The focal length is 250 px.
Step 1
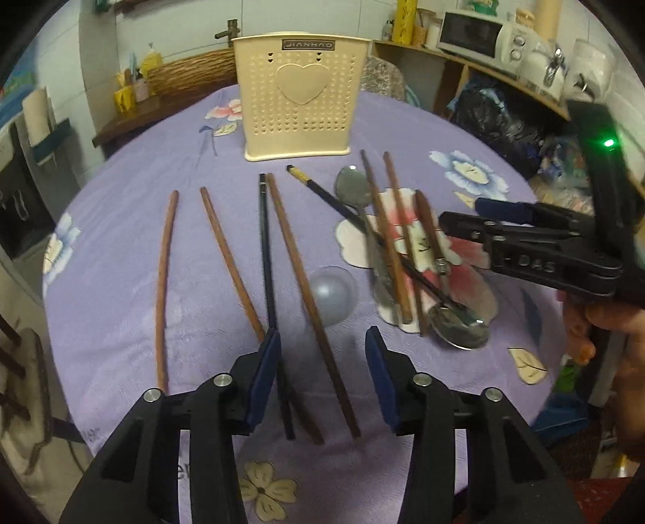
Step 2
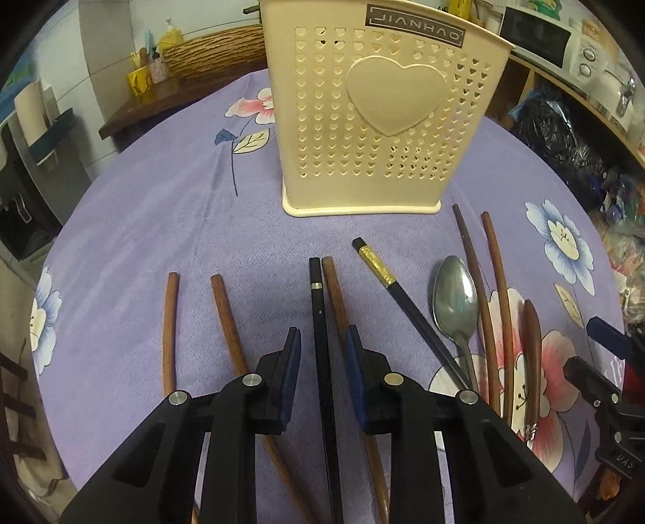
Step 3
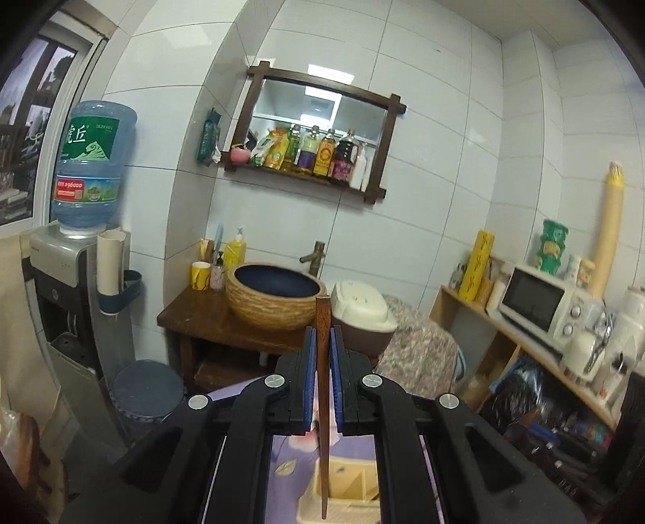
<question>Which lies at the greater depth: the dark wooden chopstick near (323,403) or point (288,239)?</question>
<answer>Point (288,239).</answer>
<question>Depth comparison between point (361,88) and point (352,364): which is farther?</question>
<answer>Point (361,88).</answer>
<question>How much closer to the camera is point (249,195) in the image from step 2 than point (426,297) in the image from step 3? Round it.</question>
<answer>45 inches.</answer>
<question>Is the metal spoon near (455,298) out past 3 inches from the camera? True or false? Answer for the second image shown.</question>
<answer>True.</answer>
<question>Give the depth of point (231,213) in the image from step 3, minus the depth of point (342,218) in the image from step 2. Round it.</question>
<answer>35 inches.</answer>
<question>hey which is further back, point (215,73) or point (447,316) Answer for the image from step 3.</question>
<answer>Point (447,316).</answer>
